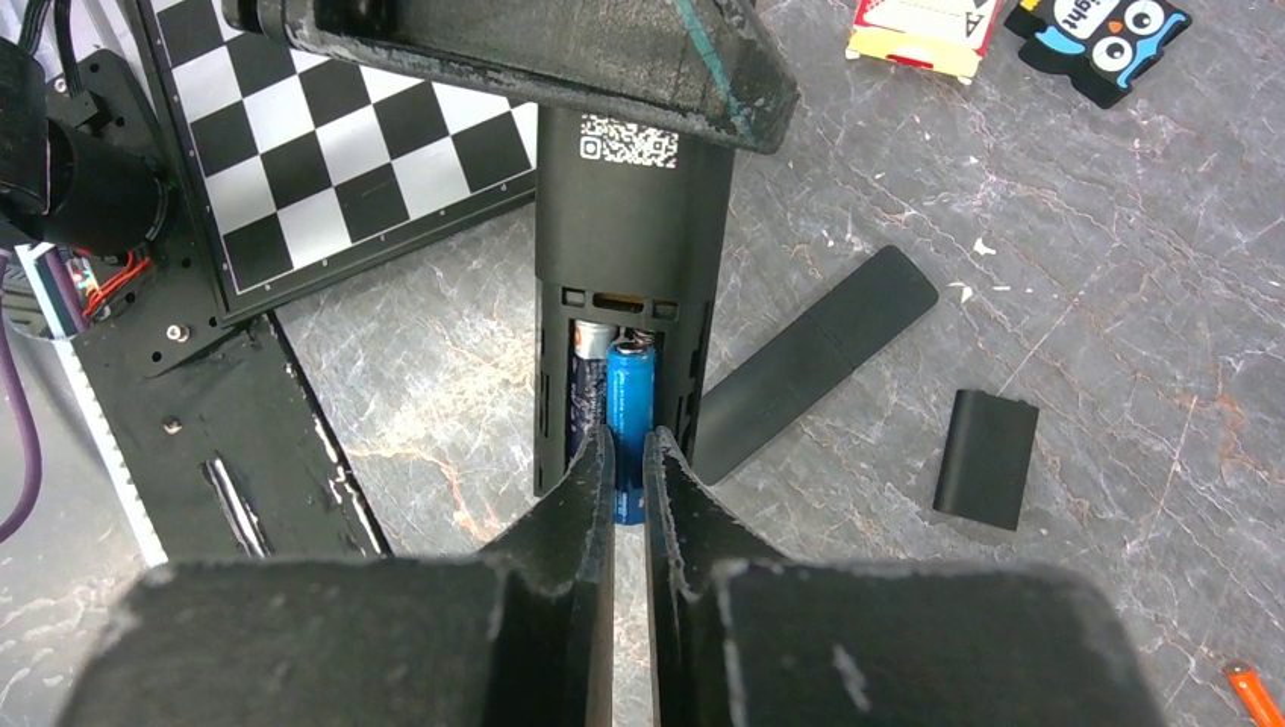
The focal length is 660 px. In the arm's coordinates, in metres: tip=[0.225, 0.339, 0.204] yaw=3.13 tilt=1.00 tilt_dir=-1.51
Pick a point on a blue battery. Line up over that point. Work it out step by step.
Blue battery: at (631, 356)
Spot straight below the gripper: (677, 437)
Offset right in the image ≈ 0.002 m
Offset up in the image ≈ 0.017 m
Image right, in the arm's axes = (cos(yaw), sin(yaw)) = (cos(3.13), sin(3.13)) = (-1.000, 0.012)
Image up, in the arm's axes = (-sin(yaw), cos(yaw)) = (-0.012, -1.000)
Move = offset right × image right + offset up × image up = 0.002 × (-1.000, 0.012) + 0.017 × (-0.012, -1.000) = (-0.002, -0.017) m
New position = tip + move = (0.225, 0.339) + (-0.002, -0.017) = (0.223, 0.322) m
Distance to move = √((-0.002)² + (-0.017)²) = 0.017 m
Lined up already (within 0.02 m)? 0.017 < 0.02, so yes
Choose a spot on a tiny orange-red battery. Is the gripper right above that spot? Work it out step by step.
Tiny orange-red battery: at (1243, 677)
Spot straight below the gripper: (677, 437)
Offset right in the image ≈ 0.254 m
Offset up in the image ≈ -0.106 m
Image right, in the arm's axes = (cos(yaw), sin(yaw)) = (cos(3.13), sin(3.13)) = (-1.000, 0.012)
Image up, in the arm's axes = (-sin(yaw), cos(yaw)) = (-0.012, -1.000)
Move = offset right × image right + offset up × image up = 0.254 × (-1.000, 0.012) + (-0.106) × (-0.012, -1.000) = (-0.253, 0.109) m
New position = tip + move = (0.225, 0.339) + (-0.253, 0.109) = (-0.028, 0.448) m
Distance to move = √((-0.253)² + 0.109²) = 0.275 m
Lined up (within 0.02 m)? 0.275 ≥ 0.02, so no
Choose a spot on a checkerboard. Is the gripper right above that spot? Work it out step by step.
Checkerboard: at (355, 159)
Spot straight below the gripper: (677, 437)
Offset right in the image ≈ -0.174 m
Offset up in the image ≈ 0.150 m
Image right, in the arm's axes = (cos(yaw), sin(yaw)) = (cos(3.13), sin(3.13)) = (-1.000, 0.012)
Image up, in the arm's axes = (-sin(yaw), cos(yaw)) = (-0.012, -1.000)
Move = offset right × image right + offset up × image up = -0.174 × (-1.000, 0.012) + 0.150 × (-0.012, -1.000) = (0.172, -0.152) m
New position = tip + move = (0.225, 0.339) + (0.172, -0.152) = (0.397, 0.187) m
Distance to move = √(0.172² + (-0.152)²) = 0.230 m
Lined up (within 0.02 m)? 0.230 ≥ 0.02, so no
